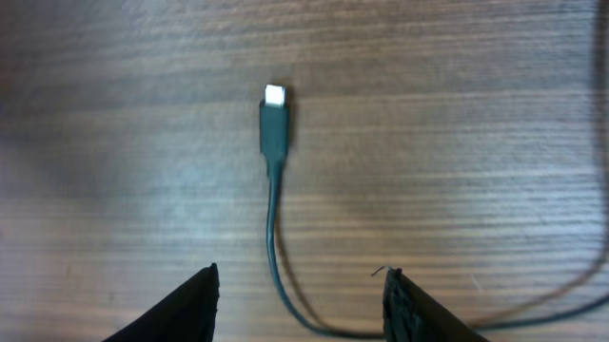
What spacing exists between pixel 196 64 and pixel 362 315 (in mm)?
165

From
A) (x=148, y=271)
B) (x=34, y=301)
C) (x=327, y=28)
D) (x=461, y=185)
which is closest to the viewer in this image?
(x=327, y=28)

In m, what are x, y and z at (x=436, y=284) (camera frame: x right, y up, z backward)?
(0.073, -0.062, -0.166)

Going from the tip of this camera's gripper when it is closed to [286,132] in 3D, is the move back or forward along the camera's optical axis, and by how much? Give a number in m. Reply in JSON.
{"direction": "forward", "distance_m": 0.032}

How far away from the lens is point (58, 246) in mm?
182

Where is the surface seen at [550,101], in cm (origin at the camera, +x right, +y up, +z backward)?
(9.2, 2.5, -11.2)

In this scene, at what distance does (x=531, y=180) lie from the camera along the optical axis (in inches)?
5.09

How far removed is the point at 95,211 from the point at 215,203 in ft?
0.226

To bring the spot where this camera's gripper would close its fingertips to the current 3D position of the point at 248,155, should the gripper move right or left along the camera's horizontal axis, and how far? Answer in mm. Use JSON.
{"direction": "left", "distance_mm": 23}

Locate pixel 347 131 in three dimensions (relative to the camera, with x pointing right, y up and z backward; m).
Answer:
(0.019, 0.016, -0.127)

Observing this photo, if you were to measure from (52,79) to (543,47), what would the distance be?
0.619 ft

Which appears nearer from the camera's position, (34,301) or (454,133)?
(454,133)

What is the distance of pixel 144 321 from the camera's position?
6.1 cm

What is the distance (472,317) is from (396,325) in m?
0.128

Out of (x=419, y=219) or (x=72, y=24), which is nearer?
(x=72, y=24)

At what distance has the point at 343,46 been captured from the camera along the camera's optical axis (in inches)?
4.35

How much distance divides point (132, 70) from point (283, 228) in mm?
97

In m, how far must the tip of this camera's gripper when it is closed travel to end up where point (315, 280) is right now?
0.084

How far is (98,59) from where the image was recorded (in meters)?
0.122

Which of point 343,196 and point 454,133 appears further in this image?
point 343,196

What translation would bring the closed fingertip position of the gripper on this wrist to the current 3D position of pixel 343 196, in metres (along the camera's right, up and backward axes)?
(0.019, 0.023, -0.048)

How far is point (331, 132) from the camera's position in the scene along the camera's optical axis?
128mm

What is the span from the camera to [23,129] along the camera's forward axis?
0.468ft

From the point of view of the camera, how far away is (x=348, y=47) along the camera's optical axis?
11.1 centimetres

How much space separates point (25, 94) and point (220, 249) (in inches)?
4.47

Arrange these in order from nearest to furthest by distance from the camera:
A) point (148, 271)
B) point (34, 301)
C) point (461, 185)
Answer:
1. point (461, 185)
2. point (148, 271)
3. point (34, 301)

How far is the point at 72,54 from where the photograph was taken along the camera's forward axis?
4.81 inches
